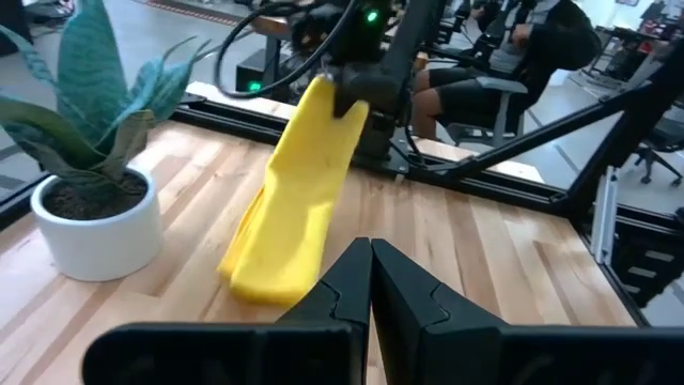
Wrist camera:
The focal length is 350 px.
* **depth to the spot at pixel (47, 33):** 2.962 m
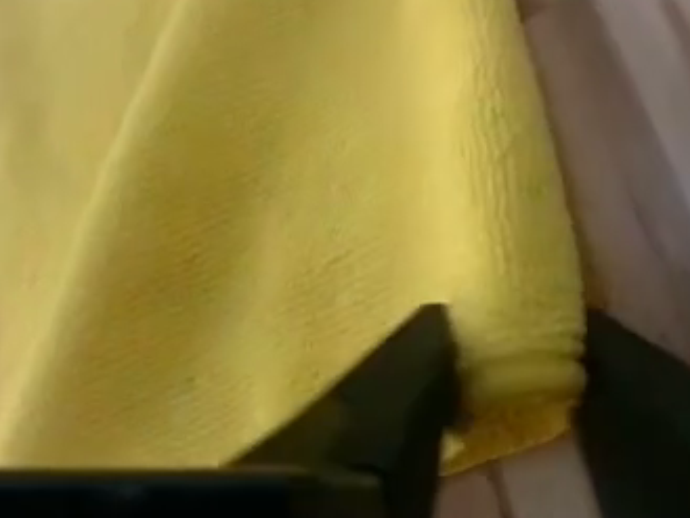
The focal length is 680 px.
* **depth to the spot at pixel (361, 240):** 0.130 m
